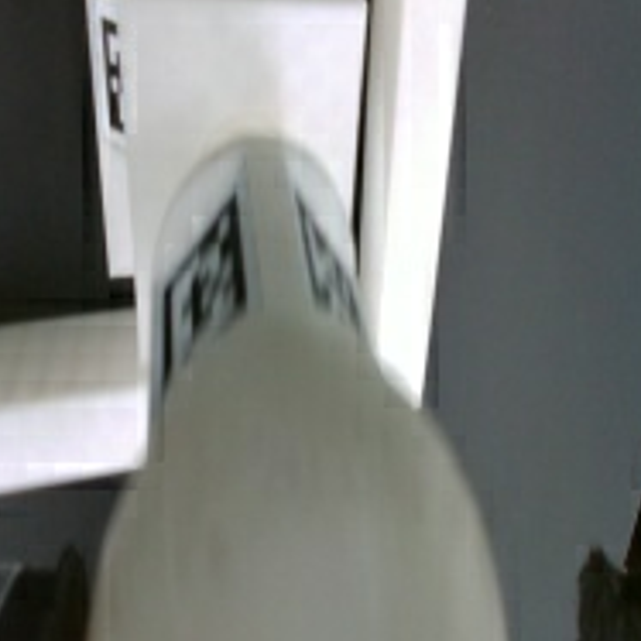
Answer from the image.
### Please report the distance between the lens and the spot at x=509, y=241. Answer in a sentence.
The camera's distance to the spot at x=509, y=241 comes out to 235 mm.

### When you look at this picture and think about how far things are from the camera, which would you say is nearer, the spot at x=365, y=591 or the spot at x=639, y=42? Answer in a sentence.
Looking at the spot at x=365, y=591 and the spot at x=639, y=42, what sits nearer the lens is the spot at x=365, y=591.

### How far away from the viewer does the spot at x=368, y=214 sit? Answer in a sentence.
The camera's distance to the spot at x=368, y=214 comes out to 193 mm.

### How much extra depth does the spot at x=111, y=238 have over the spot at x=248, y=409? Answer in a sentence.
Compared with the spot at x=248, y=409, the spot at x=111, y=238 is farther from the lens by 111 mm.

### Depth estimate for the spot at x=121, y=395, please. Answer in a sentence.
Relative to the camera, the spot at x=121, y=395 sits at a depth of 179 mm.

